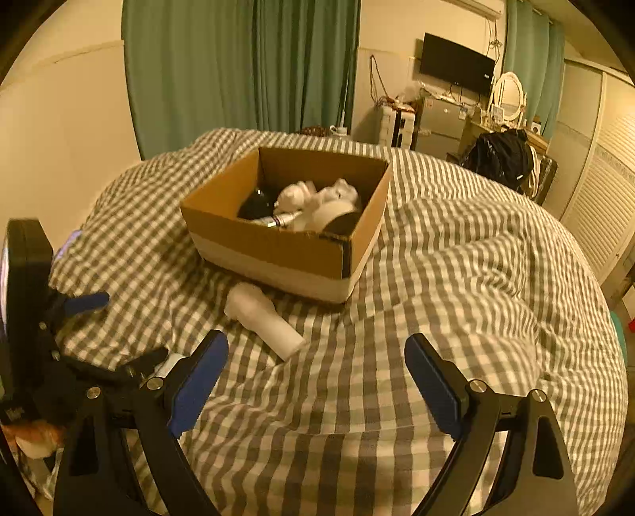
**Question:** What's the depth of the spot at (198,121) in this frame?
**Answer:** 115.0 cm

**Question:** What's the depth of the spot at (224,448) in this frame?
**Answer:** 13.3 cm

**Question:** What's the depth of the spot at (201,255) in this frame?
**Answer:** 31.6 cm

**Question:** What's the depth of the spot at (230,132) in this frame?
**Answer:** 50.7 cm

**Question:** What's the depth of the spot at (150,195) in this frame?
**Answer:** 31.7 cm

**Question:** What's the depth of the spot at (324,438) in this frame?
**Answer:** 11.5 cm

